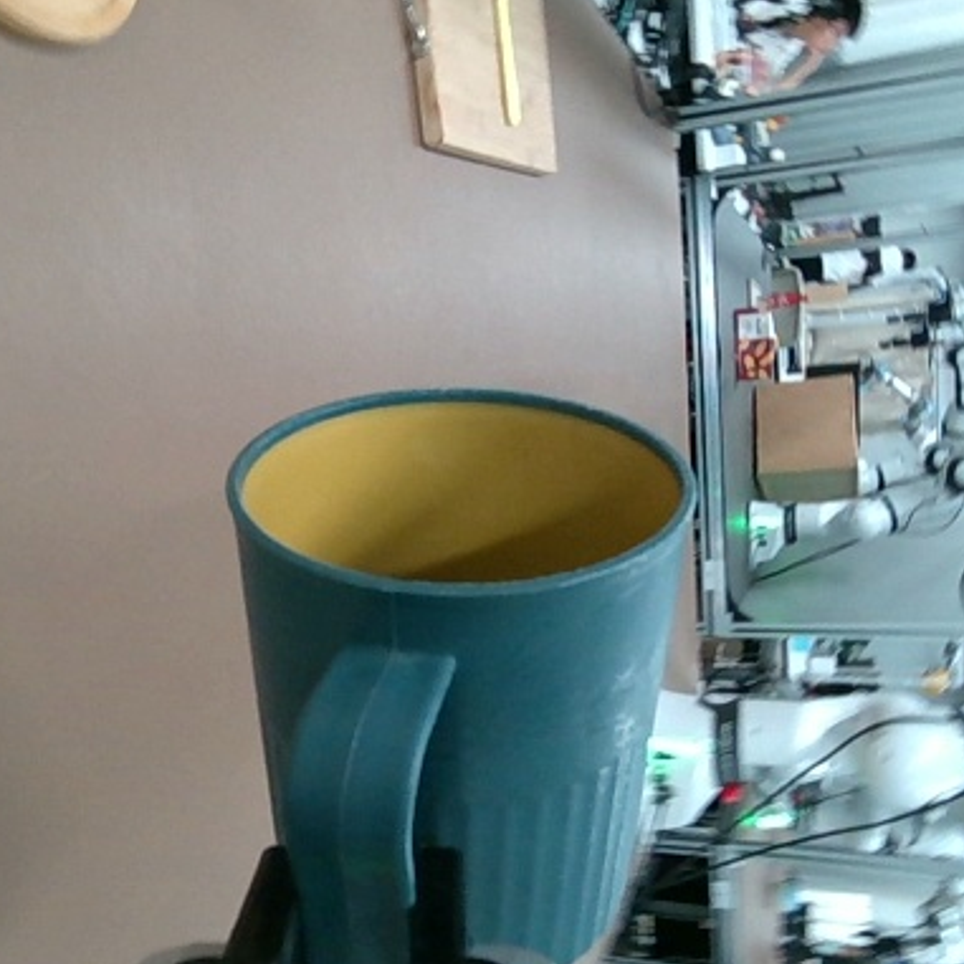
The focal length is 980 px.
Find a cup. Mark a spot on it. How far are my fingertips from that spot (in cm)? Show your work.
Where the fingertips would meet: at (358, 903), depth ≈ 16.4 cm
Cup: at (459, 557), depth ≈ 20.6 cm
Ahead = object depth − fingertip depth = 20.6 − 16.4 = 4.2 cm
Right of the fingertips ≈ 1.9 cm
Down from the fingertips ≈ -5.7 cm
Distance = √(ahead² + right² + down²) = √(4.2² + 1.9² + (-5.7)²) = 7.3 cm
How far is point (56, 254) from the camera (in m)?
0.382
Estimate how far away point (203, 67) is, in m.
0.473
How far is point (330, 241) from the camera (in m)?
0.590
